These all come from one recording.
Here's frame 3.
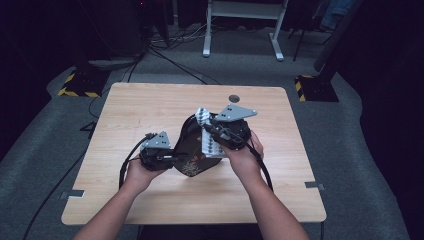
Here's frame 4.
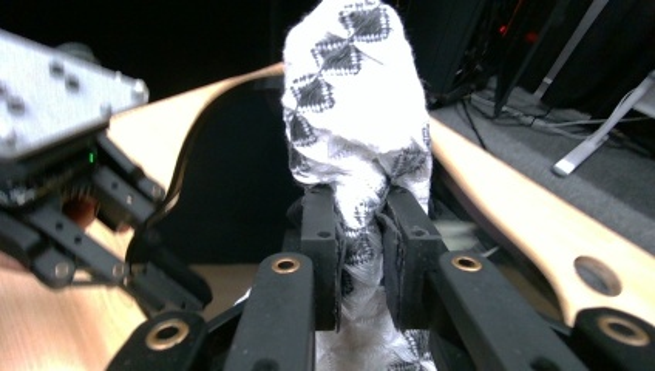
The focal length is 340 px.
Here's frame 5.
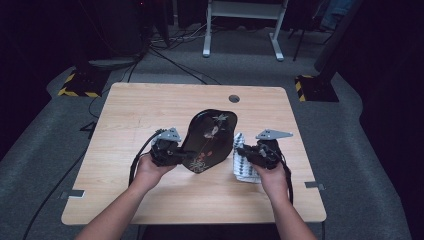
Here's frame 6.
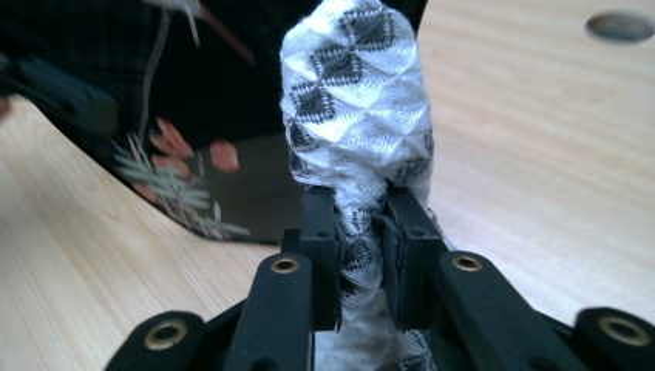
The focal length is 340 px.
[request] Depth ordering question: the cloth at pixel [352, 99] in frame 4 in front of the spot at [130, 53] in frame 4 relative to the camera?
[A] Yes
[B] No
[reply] A
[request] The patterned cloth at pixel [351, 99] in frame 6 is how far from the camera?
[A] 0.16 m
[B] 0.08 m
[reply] B
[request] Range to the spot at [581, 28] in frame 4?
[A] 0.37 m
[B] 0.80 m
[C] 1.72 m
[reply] C
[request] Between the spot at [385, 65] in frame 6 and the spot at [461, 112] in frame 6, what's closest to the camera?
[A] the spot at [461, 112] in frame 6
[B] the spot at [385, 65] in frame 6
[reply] B
